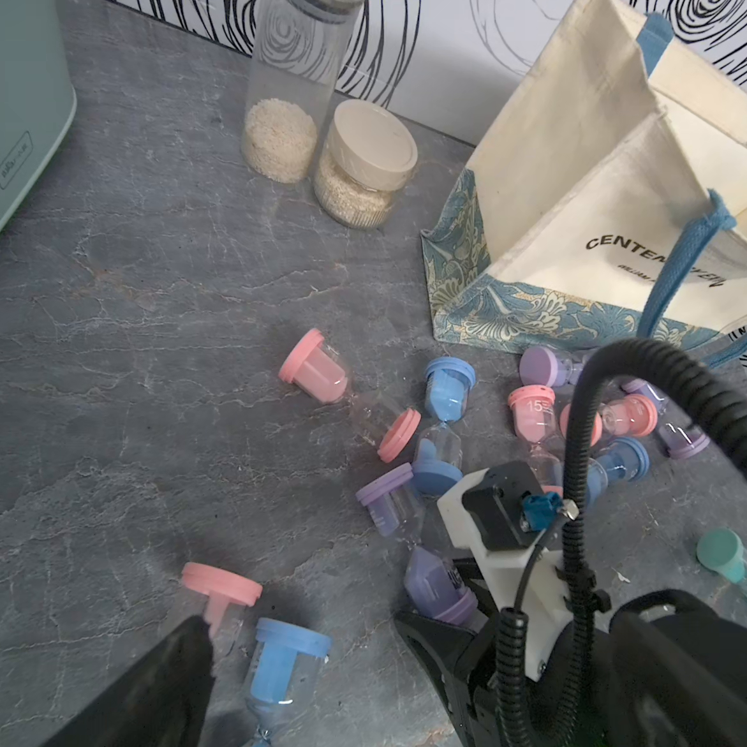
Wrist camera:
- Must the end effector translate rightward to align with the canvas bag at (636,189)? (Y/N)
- Y
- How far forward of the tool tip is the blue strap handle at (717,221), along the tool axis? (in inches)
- around 8.4 in
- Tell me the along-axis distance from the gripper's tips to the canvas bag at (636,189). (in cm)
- around 24.5 cm
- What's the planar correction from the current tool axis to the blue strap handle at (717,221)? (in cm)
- 18.8 cm to the right, 5.4 cm up
